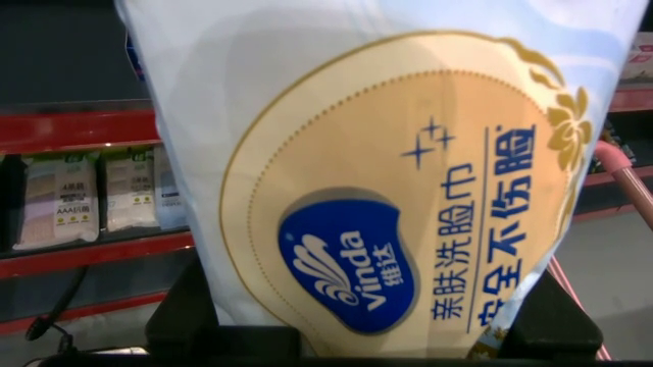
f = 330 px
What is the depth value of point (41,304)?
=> Roughly 90.0cm.
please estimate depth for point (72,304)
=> Roughly 91.6cm.
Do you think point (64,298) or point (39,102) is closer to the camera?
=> Point (39,102).
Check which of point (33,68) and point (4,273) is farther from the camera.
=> Point (4,273).
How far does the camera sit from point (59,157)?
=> Roughly 67.8cm.
